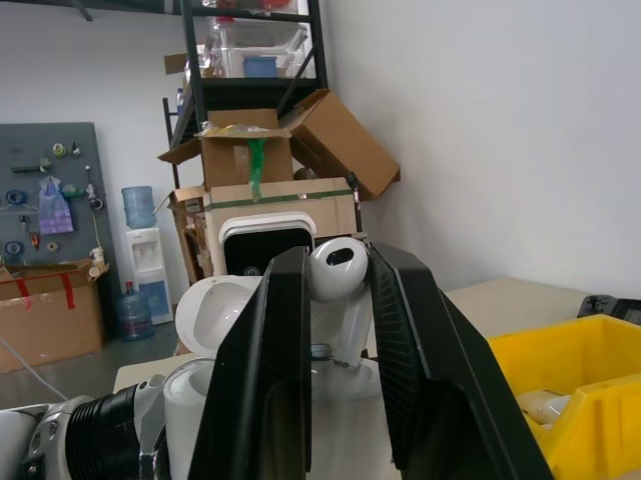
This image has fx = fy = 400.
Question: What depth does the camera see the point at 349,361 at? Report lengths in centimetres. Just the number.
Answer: 10

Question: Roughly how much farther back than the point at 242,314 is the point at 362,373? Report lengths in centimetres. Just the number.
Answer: 3

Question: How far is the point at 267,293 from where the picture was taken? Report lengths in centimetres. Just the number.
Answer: 7

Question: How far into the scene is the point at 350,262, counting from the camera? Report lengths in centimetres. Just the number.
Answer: 9

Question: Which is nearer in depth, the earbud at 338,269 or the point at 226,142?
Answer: earbud at 338,269

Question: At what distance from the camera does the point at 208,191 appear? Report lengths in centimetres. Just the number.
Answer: 103

